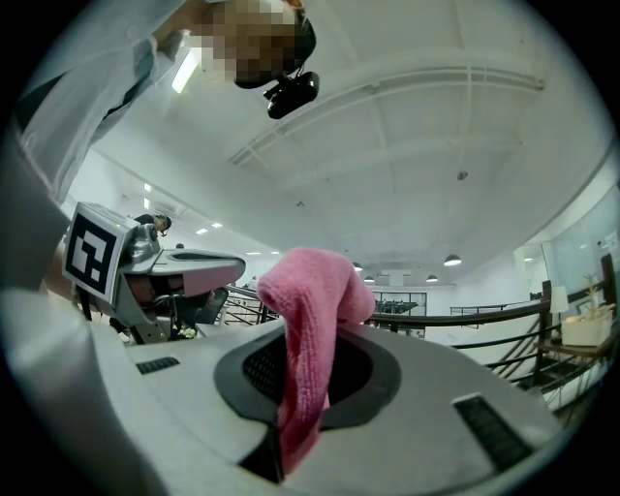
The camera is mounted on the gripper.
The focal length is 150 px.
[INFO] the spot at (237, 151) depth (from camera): 234 cm.
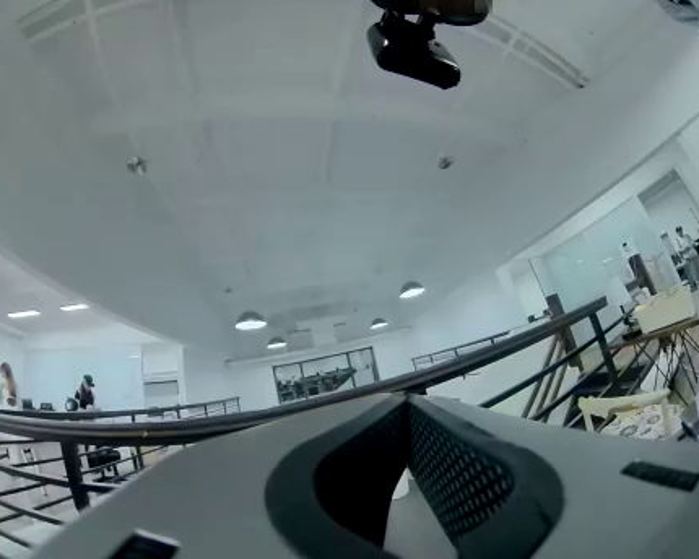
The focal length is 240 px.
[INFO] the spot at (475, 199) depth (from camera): 371 cm.
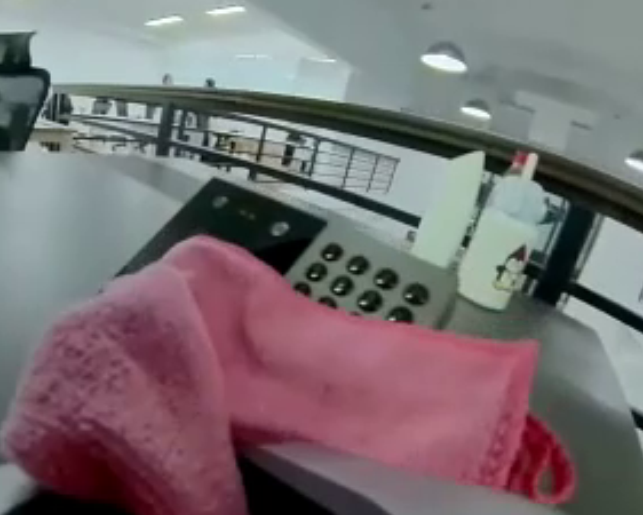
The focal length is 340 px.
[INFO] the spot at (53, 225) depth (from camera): 32 cm.
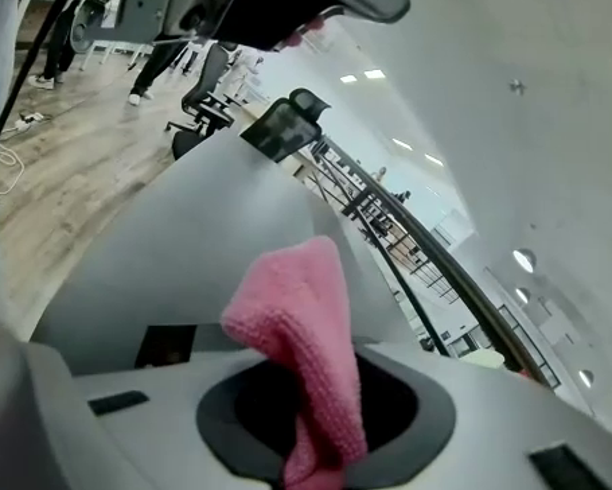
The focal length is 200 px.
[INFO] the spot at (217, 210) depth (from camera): 37 cm.
